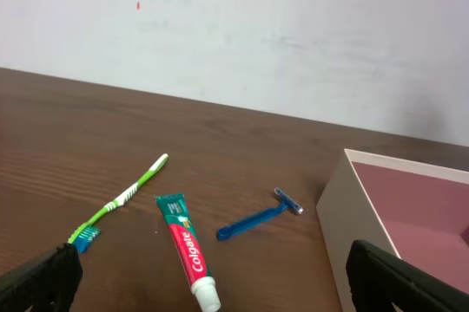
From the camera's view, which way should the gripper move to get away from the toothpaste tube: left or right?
right
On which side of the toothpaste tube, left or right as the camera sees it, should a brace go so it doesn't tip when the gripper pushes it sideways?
left
